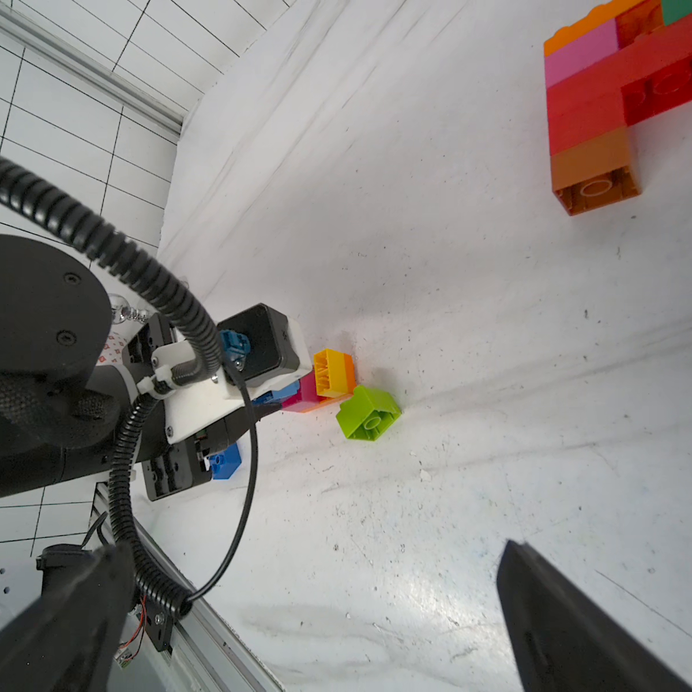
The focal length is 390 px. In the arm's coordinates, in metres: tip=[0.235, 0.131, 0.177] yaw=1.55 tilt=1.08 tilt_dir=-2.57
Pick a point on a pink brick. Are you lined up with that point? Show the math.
Pink brick: at (595, 46)
Going straight down, the gripper lands at: (542, 535)
Offset right in the picture ≈ 0.078 m
Offset up in the picture ≈ 0.215 m
Picture right, in the arm's axes = (cos(yaw), sin(yaw)) = (cos(1.55), sin(1.55)) = (0.021, 1.000)
Picture up, in the arm's axes = (-sin(yaw), cos(yaw)) = (-1.000, 0.021)
Move = offset right × picture right + offset up × picture up = 0.078 × (0.021, 1.000) + 0.215 × (-1.000, 0.021) = (-0.213, 0.083) m
Goal = tip + move = (0.235, 0.131) + (-0.213, 0.083) = (0.022, 0.214) m
Distance to move = √((-0.213)² + 0.083²) = 0.229 m
Lined up (within 0.02 m)? 0.229 ≥ 0.02, so no
